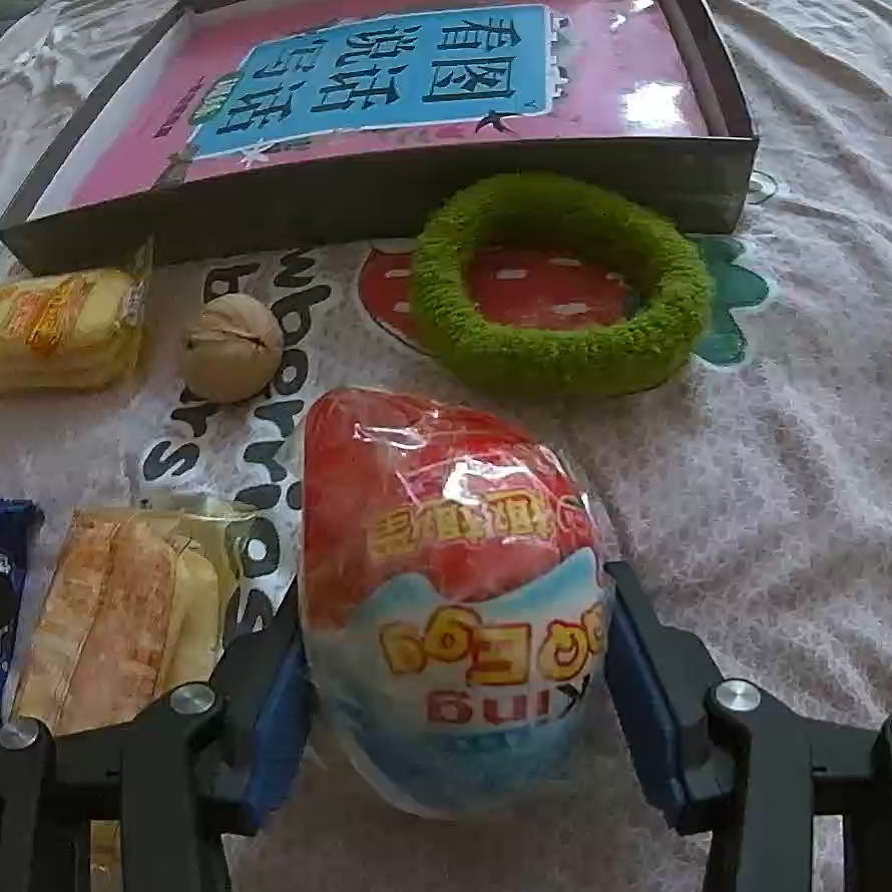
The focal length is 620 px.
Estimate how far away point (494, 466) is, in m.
0.10
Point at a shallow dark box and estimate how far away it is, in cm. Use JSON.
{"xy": [374, 199], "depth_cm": 18.8}
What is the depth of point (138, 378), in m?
0.19
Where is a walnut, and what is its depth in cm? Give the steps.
Location: (230, 347)
Edges: (220, 404), (245, 293)
Apparent size = sqrt((245 - 220)^2 + (404 - 293)^2) = 114 px
Actual size ≈ 3.3 cm
Depth = focal length * actual size / apparent size = 620 * 3.3 / 114 = 17.9 cm
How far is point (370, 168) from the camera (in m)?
0.18
